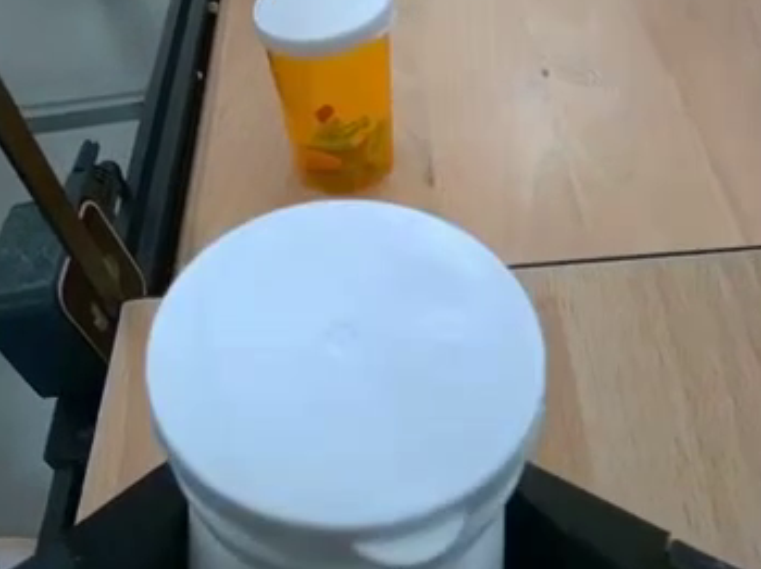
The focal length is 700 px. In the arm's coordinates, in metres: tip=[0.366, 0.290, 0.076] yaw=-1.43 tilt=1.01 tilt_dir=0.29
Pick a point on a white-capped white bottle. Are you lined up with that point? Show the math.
White-capped white bottle: pixel (342, 444)
Spot straight below the gripper: (356, 473)
Gap right in the picture ~ 0.005 m
Gap up in the picture ~ -0.017 m (measured in the arm's xy plane; from this camera angle, the point appears above the landing spot)
Picture right, in the arm's axes = (cos(yaw), sin(yaw)) = (cos(-1.43), sin(-1.43)) = (0.140, -0.990)
Picture up, in the arm's axes = (-sin(yaw), cos(yaw)) = (0.990, 0.140)
Move = gap right * picture right + gap up * picture up = 0.005 * (0.140, -0.990) + (-0.017) * (0.990, 0.140) = (-0.016, -0.007) m
New position = tip + move = (0.366, 0.290) + (-0.016, -0.007) = (0.350, 0.283) m
Length of the move = sqrt((-0.016)**2 + (-0.007)**2) = 0.017 m
Lined up (within 0.02 m)? 0.017 < 0.02, so yes
